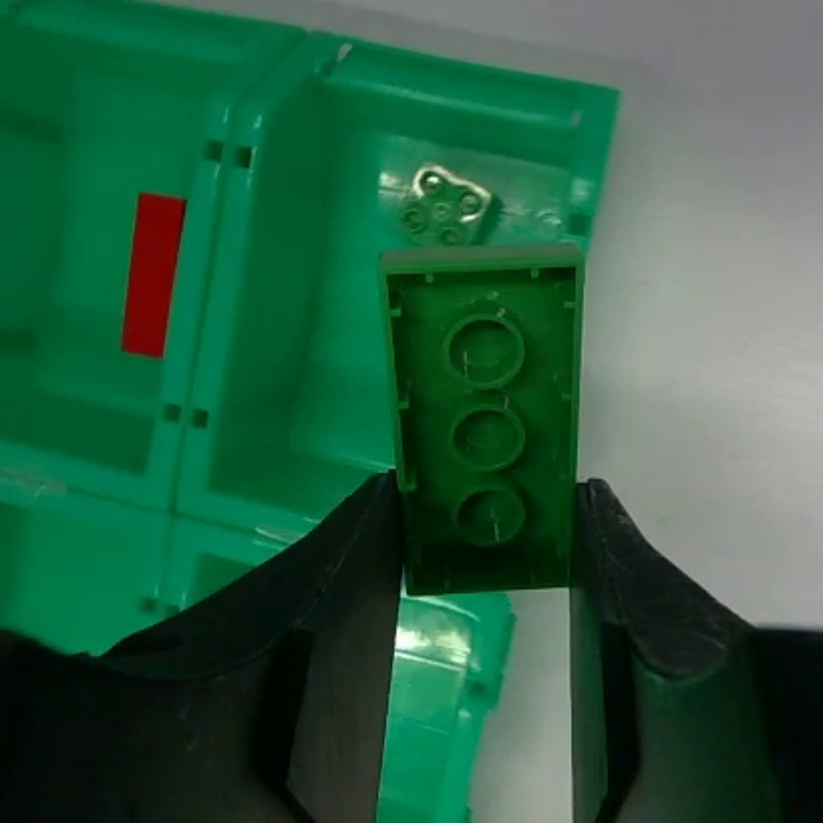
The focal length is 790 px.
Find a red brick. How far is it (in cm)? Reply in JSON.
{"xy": [153, 272], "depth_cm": 31.0}
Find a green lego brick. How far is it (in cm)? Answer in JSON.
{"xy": [485, 415], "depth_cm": 13.4}
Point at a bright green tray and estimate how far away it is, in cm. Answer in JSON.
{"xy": [580, 139], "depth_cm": 26.4}
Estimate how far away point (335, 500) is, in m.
0.299
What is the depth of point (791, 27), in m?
0.311
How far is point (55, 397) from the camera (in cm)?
35.0
